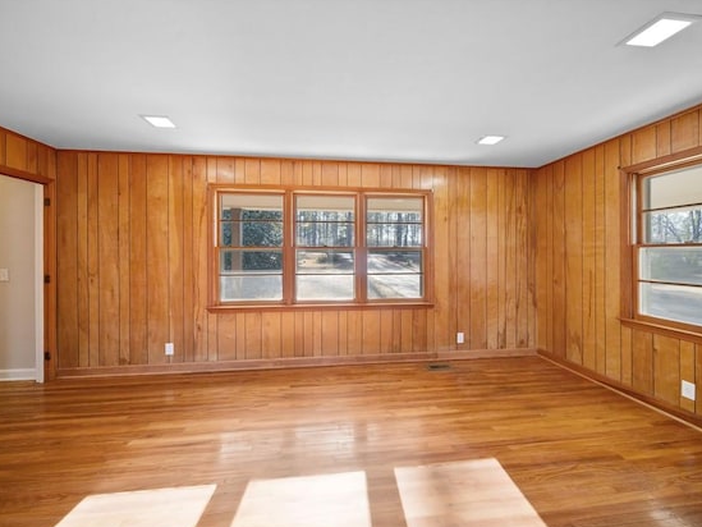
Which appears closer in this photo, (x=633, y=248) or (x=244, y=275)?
(x=633, y=248)

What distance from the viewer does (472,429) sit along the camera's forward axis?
2748 millimetres

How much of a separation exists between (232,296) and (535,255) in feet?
12.5

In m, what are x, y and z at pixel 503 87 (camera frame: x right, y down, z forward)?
(1.02, -1.17, 2.46)

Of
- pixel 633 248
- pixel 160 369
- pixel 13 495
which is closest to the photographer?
pixel 13 495

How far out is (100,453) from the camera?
2472mm

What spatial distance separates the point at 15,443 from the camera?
2608 millimetres

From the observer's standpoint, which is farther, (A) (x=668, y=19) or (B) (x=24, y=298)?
(B) (x=24, y=298)

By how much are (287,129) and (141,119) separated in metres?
1.18

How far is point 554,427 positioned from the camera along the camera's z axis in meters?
2.76

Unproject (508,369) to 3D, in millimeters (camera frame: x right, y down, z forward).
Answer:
(1791, 1201, 4172)

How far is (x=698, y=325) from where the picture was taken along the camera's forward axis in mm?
2815

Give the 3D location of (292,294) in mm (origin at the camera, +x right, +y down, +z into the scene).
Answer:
(-689, 370, 4359)

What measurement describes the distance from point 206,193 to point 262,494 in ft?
10.5

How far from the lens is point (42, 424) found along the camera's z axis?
115 inches

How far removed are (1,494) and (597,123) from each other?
4.81 metres

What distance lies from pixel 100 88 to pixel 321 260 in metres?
2.61

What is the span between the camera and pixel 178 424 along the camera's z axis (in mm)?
2893

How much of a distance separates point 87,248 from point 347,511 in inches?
150

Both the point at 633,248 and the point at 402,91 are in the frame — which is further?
the point at 633,248

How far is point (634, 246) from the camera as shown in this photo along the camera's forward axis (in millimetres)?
3357

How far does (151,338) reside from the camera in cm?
413

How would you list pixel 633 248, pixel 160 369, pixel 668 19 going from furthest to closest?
1. pixel 160 369
2. pixel 633 248
3. pixel 668 19
